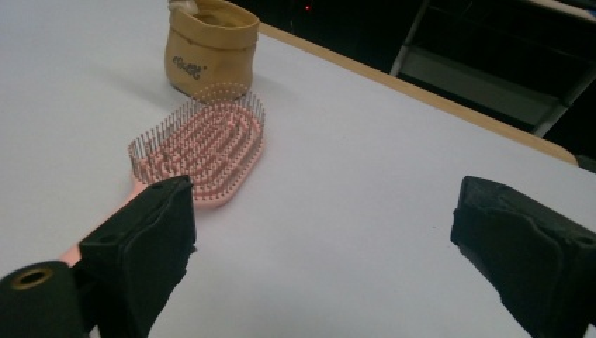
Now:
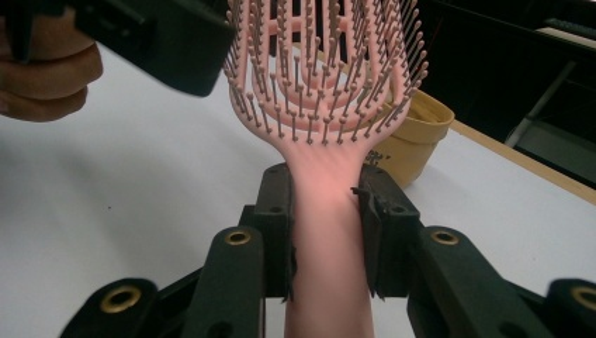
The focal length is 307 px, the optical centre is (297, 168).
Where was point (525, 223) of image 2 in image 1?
[345, 113]
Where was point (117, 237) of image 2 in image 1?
out of view
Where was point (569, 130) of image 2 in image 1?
[437, 52]
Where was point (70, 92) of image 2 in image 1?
out of view
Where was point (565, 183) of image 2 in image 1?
[396, 84]
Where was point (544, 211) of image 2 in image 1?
[365, 104]
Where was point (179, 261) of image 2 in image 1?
out of view
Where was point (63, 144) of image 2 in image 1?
out of view
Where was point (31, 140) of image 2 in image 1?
out of view
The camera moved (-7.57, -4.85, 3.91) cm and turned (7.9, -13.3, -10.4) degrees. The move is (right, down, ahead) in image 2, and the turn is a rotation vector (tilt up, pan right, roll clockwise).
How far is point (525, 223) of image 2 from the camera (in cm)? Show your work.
Match in image 1: (345, 113)
Lens distortion: small
Corrected for the turn = (345, 113) rotated by (-7.9, 13.3, 10.4) degrees = (427, 170)
Disparity in x = 427 - 525 = -98 px
Pixels from centre = 427 - 297 = 130 px
Depth = (focal length · move right - pixels from centre · move ahead) / disparity = (307 · (-7.57) - 130 · 3.91) / (-98) = (-2323.99 - 508.3) / (-98) = -2832.29 / (-98) = 28.9 cm
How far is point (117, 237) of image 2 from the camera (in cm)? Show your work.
Match in image 1: out of view, so can't triangulate
Estimated depth ≈ 18.7 cm
